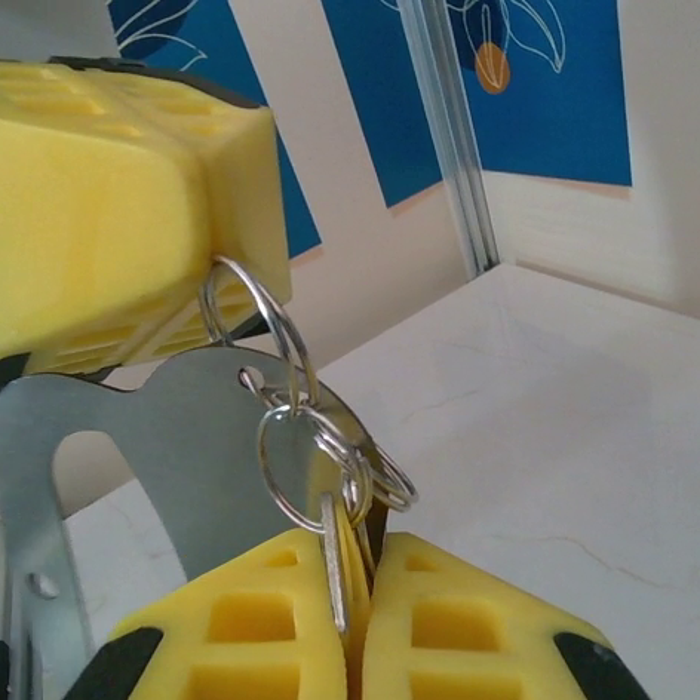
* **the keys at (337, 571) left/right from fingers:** 0.003 m to the left.
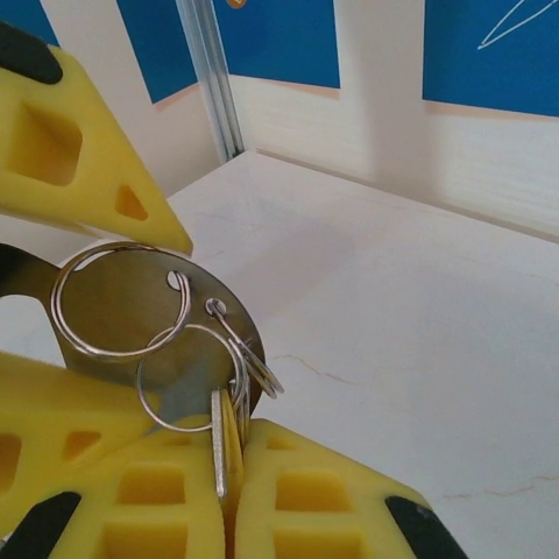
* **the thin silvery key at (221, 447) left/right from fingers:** 0.002 m to the left.
